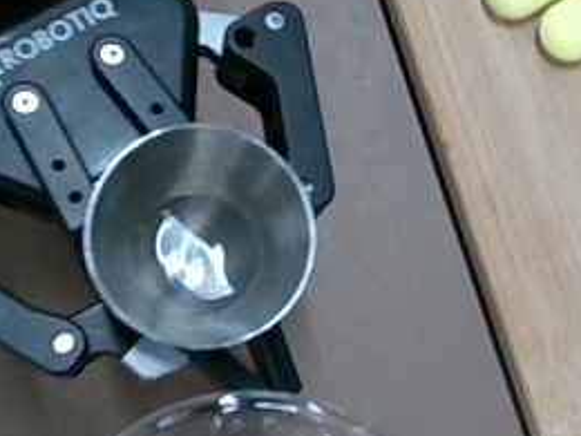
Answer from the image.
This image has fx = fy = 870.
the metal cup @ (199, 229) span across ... 5 centimetres
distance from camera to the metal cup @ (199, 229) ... 19 centimetres
